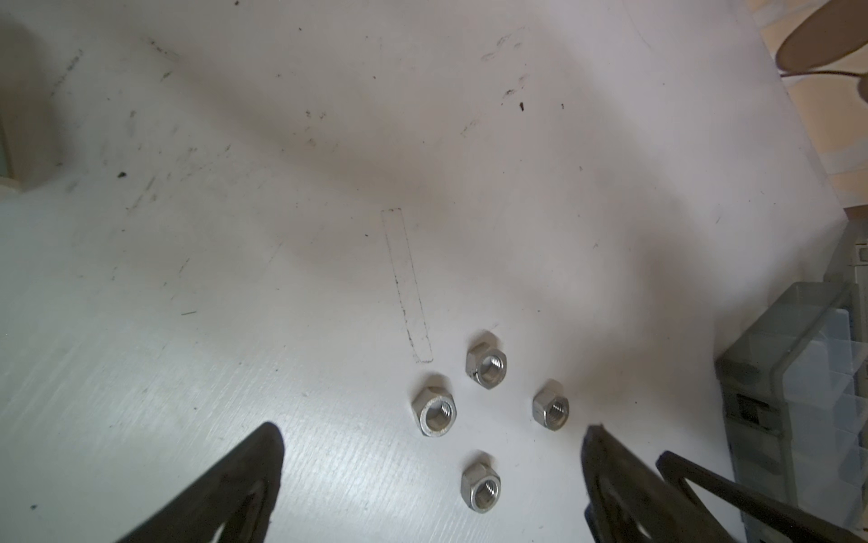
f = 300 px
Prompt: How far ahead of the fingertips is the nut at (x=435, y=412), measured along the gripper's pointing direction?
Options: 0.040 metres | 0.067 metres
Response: 0.067 metres

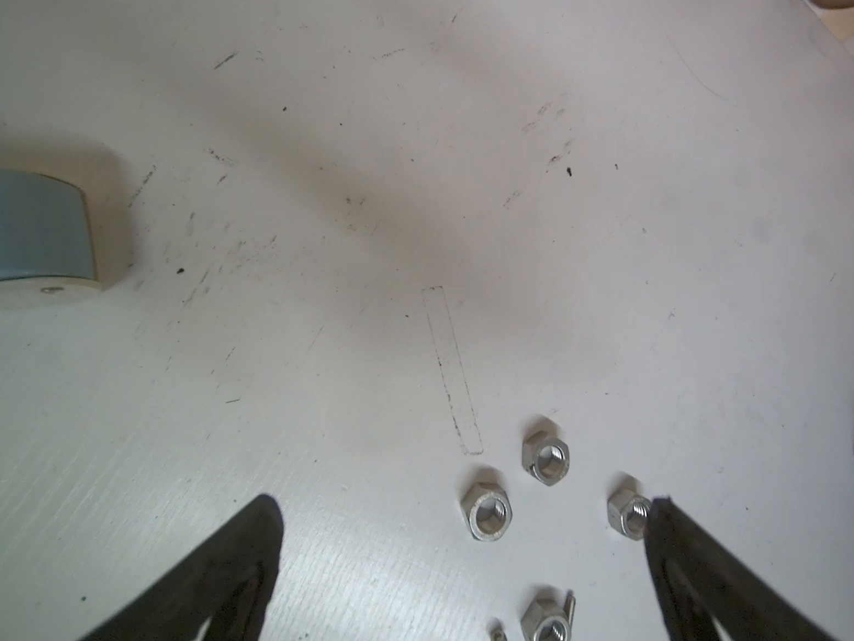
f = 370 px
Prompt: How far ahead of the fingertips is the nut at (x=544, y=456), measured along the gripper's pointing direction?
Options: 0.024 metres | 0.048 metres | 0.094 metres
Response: 0.094 metres

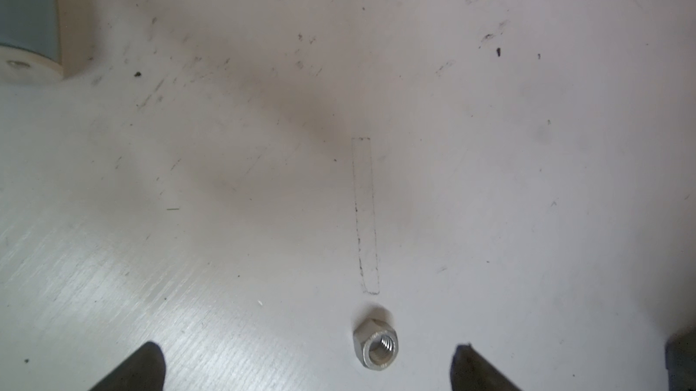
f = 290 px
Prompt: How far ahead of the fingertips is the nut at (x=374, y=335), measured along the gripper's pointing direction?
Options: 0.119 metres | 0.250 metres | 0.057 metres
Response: 0.057 metres

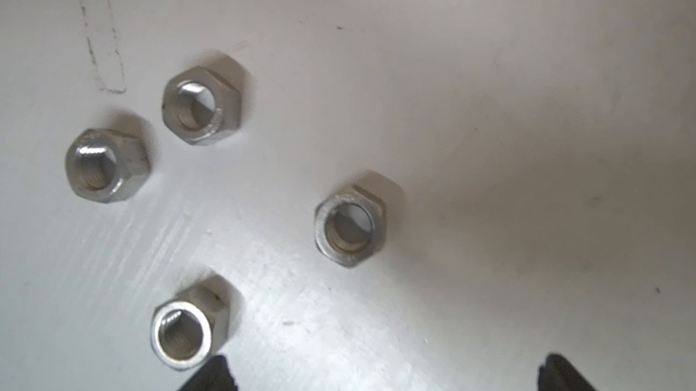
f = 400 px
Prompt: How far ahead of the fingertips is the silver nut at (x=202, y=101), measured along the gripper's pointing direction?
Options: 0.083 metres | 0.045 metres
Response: 0.083 metres

